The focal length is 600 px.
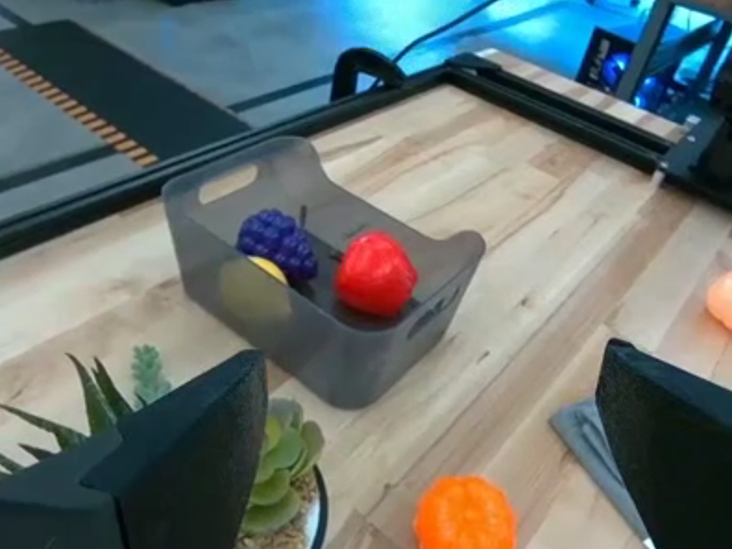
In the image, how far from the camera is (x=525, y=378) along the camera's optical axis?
1.405 ft

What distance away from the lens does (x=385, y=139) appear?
0.674 metres

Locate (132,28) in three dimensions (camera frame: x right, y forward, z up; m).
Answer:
(-1.273, 3.245, 1.339)

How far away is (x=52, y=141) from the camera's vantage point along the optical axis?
2.280m

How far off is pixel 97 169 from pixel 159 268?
1.933 metres

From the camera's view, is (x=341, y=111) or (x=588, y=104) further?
(x=588, y=104)

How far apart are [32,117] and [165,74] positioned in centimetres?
68.0

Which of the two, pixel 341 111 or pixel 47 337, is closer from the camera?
pixel 47 337

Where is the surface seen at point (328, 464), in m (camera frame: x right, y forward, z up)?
(-0.022, 0.355, -0.113)

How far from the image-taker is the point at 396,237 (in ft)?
1.502

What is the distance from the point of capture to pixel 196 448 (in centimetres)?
7.6

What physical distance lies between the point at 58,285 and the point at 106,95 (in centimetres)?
250.9

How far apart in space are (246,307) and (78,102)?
254.0 centimetres

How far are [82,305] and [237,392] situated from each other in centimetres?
38.0

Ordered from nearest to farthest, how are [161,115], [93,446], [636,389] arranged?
1. [93,446]
2. [636,389]
3. [161,115]

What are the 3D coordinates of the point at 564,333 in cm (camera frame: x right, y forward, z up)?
(15.7, 47.0, -4.7)

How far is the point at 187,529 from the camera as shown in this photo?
0.244ft

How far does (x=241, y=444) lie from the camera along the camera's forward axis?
0.092m

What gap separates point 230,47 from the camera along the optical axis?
3221mm

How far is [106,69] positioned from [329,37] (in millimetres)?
1303

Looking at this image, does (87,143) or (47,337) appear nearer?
(47,337)

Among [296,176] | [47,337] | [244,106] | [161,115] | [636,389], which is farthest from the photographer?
[244,106]

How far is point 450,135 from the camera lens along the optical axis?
70.4cm
